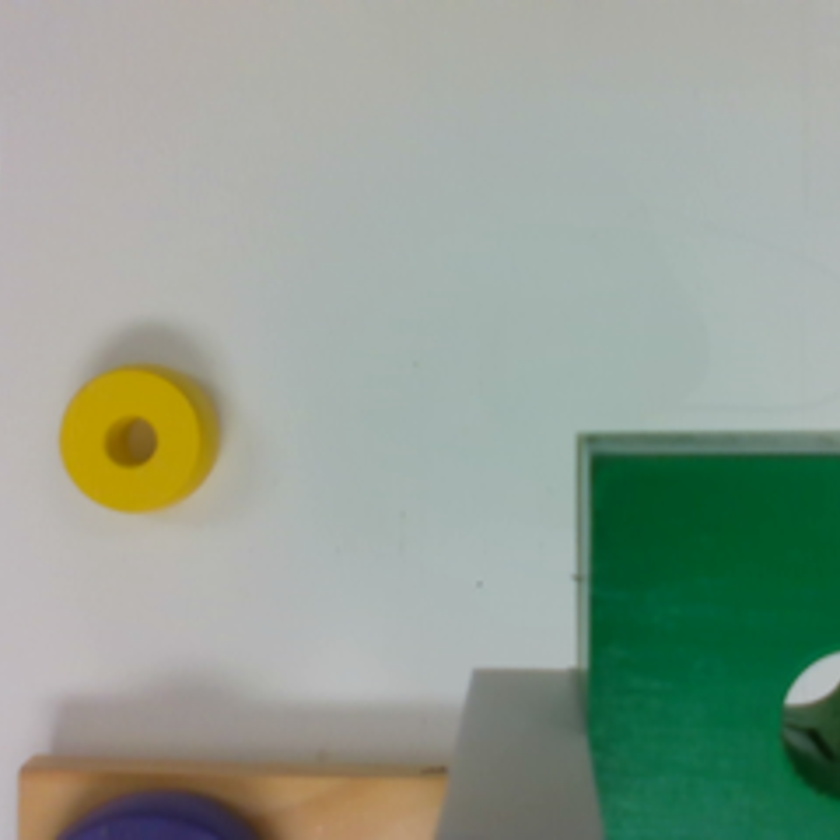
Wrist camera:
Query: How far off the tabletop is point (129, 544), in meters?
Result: About 0.00 meters.
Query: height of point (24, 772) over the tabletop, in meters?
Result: About 0.02 meters.
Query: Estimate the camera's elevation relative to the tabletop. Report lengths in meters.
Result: About 0.36 meters.
